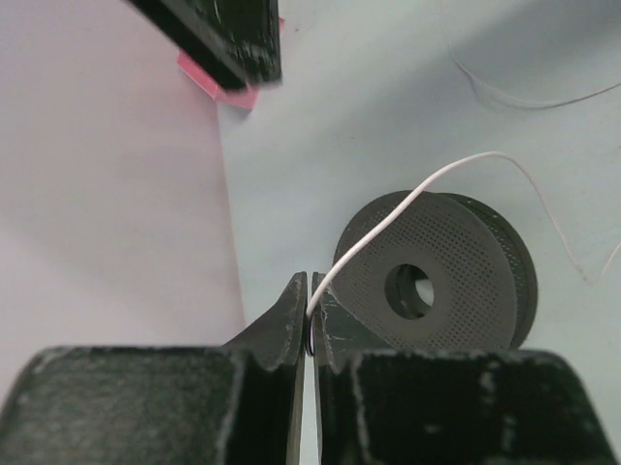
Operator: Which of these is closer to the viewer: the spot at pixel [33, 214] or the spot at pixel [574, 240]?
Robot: The spot at pixel [574, 240].
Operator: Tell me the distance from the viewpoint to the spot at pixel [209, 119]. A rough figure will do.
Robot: 0.73 metres.
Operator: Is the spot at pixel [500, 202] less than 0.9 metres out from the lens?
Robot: Yes.
